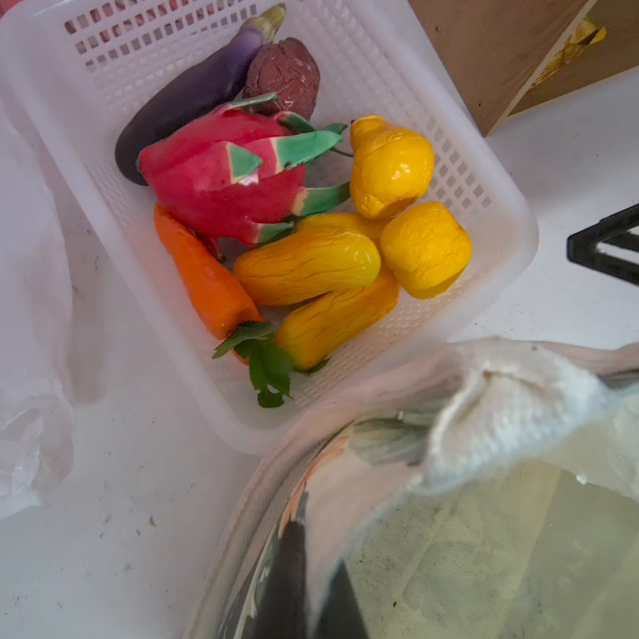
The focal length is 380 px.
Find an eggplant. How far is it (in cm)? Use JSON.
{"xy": [209, 83], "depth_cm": 32.5}
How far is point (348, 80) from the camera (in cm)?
35.1
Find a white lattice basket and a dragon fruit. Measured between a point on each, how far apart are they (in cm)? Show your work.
White lattice basket: at (89, 57), depth ≈ 29.3 cm
Dragon fruit: at (224, 172), depth ≈ 27.1 cm
Difference across the image ≈ 14.4 cm
Depth difference = 29.3 - 27.1 = 2.2 cm
Straight-line distance = √(difference across the image² + depth difference²) = √(14.4² + 2.2²) = 14.6 cm
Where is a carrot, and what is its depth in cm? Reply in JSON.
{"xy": [220, 301], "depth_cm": 27.8}
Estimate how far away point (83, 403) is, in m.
0.32
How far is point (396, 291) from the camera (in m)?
0.31
